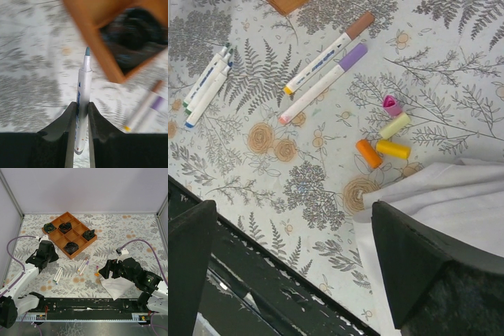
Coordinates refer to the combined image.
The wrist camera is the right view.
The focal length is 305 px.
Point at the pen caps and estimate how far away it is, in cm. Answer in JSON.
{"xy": [393, 148], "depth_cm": 28.6}
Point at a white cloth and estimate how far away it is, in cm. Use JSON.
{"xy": [500, 203], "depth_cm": 22.7}
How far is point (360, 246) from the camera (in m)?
0.280
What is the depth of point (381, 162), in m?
0.296
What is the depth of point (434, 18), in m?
0.288
